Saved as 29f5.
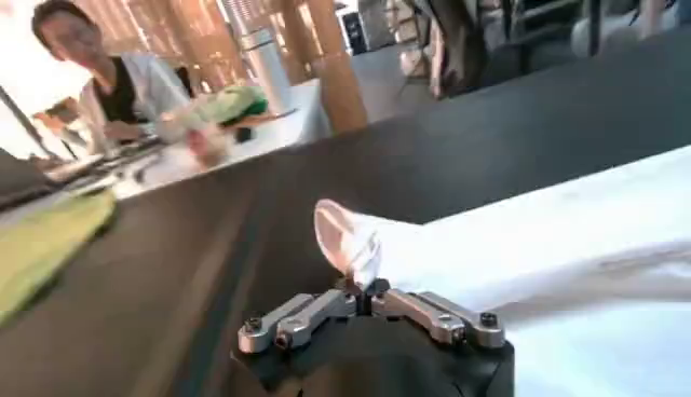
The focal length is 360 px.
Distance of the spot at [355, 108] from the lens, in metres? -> roughly 2.23 metres
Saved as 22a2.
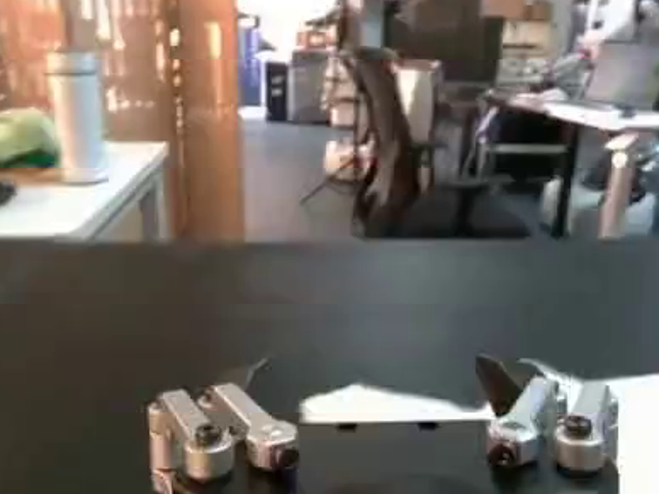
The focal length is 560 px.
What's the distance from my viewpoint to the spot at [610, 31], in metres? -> roughly 2.81 metres
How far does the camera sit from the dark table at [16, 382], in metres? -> roughly 0.39 metres
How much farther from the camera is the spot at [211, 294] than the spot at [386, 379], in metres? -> roughly 0.12 metres
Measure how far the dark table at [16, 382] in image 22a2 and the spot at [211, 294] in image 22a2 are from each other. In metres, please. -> roughly 0.17 metres
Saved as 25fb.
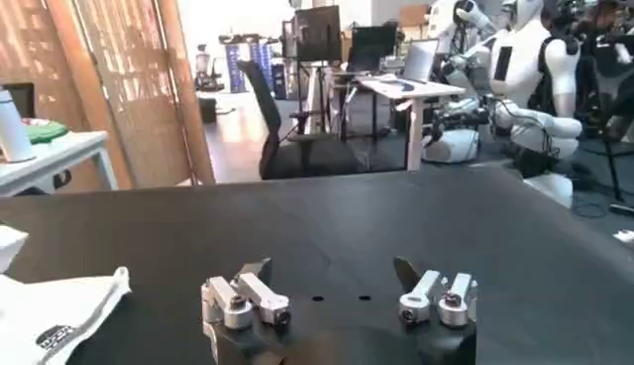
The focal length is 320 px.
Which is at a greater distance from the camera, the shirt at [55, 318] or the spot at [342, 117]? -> the spot at [342, 117]
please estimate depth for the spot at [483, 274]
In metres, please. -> roughly 0.38 metres
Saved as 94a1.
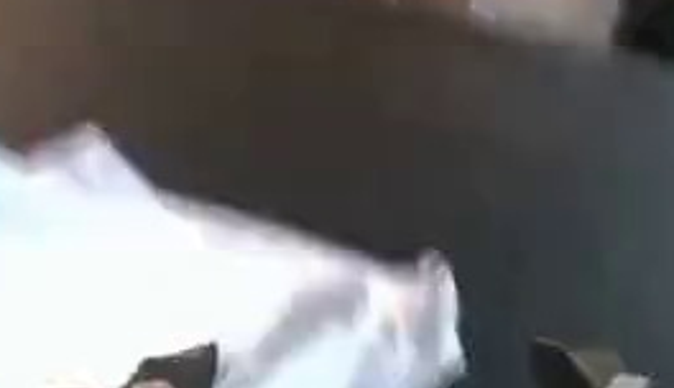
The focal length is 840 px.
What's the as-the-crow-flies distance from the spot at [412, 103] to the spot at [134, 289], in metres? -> roughly 0.21 metres
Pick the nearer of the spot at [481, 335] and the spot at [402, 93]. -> the spot at [481, 335]
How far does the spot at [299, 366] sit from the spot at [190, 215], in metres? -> roughly 0.10 metres
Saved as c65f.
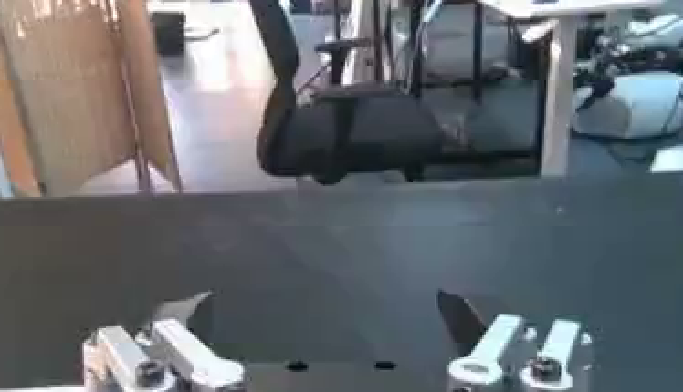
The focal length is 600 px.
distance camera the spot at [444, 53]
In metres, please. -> roughly 3.93 metres
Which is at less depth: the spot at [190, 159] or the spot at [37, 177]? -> the spot at [37, 177]
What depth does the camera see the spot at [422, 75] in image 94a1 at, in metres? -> roughly 0.48 metres
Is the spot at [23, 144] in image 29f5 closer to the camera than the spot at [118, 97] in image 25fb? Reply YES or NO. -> NO
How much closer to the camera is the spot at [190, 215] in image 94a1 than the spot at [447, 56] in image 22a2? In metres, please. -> 1.98 metres
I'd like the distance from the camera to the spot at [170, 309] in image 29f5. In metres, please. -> roughly 0.36 metres
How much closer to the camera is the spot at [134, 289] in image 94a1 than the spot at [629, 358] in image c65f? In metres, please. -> 0.09 metres
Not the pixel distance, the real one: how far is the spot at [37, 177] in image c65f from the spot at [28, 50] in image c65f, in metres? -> roughly 0.50 metres
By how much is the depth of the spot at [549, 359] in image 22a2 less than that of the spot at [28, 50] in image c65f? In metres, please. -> 1.72 metres
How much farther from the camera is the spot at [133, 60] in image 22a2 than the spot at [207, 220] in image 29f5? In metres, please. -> 1.67 metres
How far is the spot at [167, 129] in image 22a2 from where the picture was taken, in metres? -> roughly 2.42 metres
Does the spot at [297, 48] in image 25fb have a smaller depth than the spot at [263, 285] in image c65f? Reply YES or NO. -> NO
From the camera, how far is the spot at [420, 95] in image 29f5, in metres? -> roughly 3.37 metres
